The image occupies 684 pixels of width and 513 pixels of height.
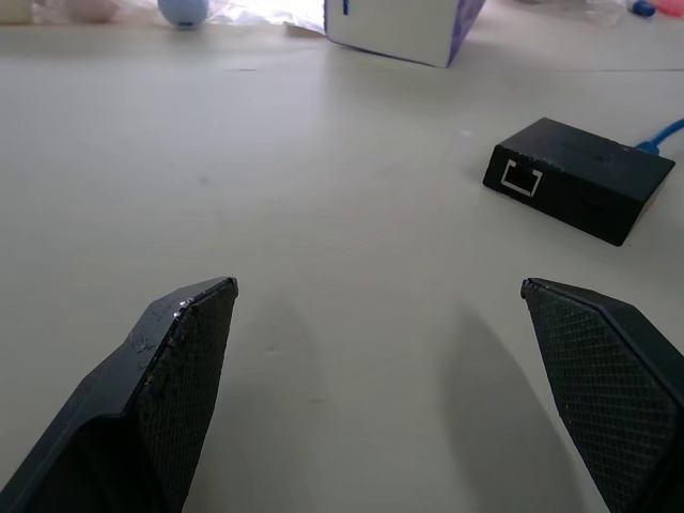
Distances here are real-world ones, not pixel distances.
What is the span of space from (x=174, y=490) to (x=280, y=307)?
5.8 centimetres

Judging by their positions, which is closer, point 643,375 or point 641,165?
point 643,375

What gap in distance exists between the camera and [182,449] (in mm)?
68

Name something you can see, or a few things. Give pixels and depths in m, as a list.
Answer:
- empty port [521, 180]: 0.171 m

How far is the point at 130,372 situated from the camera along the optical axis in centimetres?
6.1

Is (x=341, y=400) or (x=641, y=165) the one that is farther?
(x=641, y=165)

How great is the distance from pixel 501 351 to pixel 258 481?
0.069m

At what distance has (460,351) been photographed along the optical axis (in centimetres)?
11.2

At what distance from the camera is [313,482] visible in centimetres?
8.5

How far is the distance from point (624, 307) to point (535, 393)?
3.8 centimetres

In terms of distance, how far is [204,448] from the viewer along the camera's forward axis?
8.6cm

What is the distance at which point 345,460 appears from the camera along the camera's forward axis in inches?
3.51

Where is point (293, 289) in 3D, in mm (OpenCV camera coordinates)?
(-14, 9, 124)

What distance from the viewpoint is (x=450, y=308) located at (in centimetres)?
12.3

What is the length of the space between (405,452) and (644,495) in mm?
44

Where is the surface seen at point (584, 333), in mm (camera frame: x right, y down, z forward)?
(44, 14, 76)

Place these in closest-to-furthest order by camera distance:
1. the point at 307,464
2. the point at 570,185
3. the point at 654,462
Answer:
the point at 654,462
the point at 307,464
the point at 570,185

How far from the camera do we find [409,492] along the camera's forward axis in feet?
0.281
